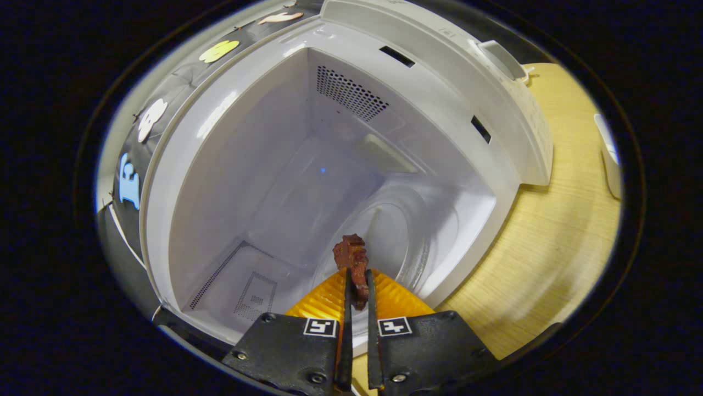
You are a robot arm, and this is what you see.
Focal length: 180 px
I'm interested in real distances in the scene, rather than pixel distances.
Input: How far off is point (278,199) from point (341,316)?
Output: 286 millimeters.
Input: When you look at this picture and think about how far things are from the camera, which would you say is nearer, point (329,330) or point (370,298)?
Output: Point (329,330).
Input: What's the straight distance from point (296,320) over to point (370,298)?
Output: 49 millimeters.
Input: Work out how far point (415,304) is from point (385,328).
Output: 33 millimeters.
